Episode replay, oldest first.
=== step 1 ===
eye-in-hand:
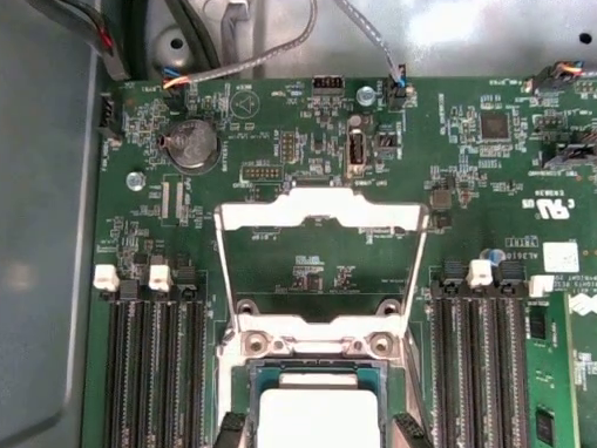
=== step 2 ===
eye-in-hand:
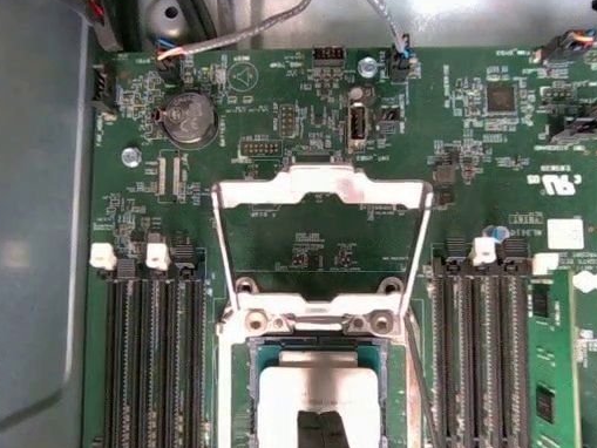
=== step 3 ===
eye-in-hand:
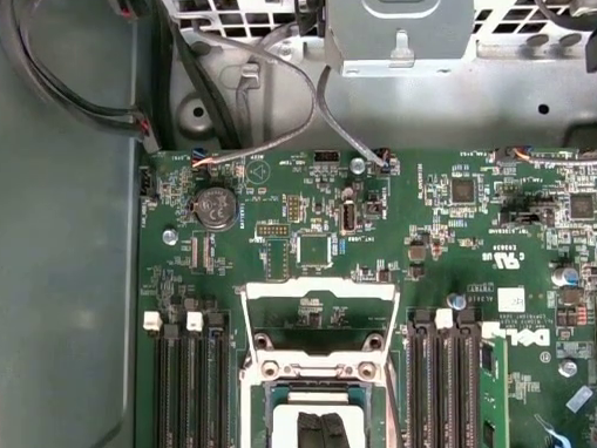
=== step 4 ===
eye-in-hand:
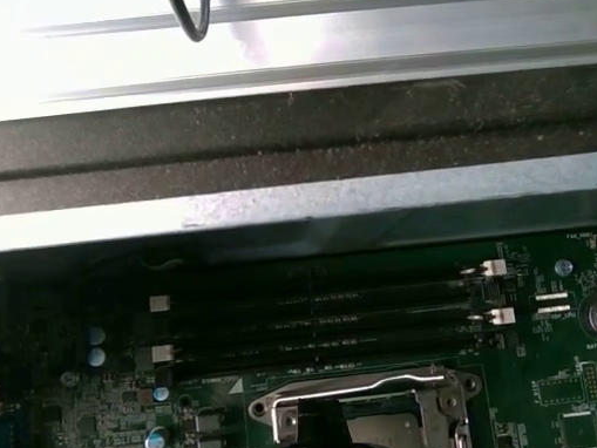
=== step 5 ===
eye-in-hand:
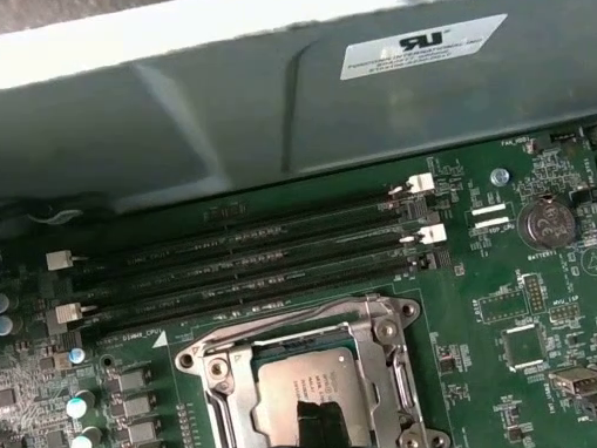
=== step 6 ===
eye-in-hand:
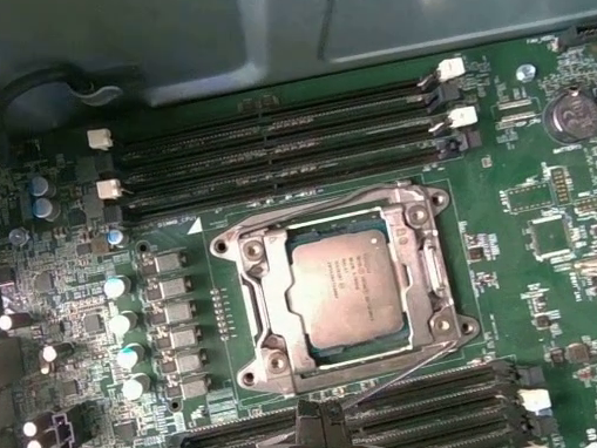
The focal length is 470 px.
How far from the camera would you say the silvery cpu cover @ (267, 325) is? 7.3 inches
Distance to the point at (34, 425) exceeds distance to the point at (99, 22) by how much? 1.4 inches
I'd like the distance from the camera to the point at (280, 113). 7.7 inches
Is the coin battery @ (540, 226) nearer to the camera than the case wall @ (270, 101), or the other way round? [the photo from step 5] the case wall
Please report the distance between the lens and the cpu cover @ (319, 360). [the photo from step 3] 8.5 inches
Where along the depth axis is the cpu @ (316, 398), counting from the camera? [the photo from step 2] 6.5 inches
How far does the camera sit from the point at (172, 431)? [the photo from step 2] 6.7 inches
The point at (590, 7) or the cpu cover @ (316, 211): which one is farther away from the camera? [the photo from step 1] the point at (590, 7)
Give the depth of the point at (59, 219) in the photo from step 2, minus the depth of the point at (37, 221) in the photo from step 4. 4.1 inches
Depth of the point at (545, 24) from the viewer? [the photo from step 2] 7.9 inches
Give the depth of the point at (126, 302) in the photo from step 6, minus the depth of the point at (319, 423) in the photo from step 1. 1.0 inches
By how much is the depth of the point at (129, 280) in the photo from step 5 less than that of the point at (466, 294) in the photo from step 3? 1.5 inches
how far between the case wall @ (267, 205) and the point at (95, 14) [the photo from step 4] 9.7 inches
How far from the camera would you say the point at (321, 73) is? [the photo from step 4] 10.0 inches
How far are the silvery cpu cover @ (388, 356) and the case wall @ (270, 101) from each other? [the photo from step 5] 5.0 inches
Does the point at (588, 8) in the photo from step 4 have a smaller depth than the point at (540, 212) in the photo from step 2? no
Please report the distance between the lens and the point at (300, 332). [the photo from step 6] 7.3 inches
